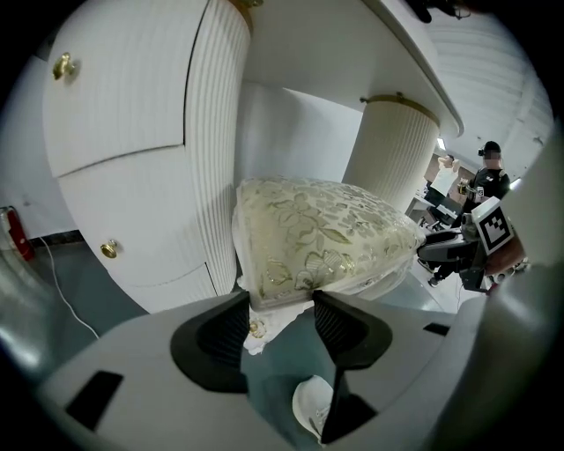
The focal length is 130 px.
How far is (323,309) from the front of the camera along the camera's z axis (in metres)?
0.078

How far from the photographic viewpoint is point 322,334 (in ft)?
0.249

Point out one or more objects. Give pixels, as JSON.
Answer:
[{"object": "bystander", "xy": [487, 181]}, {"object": "fluted table column", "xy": [212, 158]}]

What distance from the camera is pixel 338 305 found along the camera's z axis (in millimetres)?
68

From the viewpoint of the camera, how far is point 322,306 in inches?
3.15

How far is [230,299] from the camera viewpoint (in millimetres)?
78

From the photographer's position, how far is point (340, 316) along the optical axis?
62mm

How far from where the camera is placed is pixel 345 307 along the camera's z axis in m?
0.064
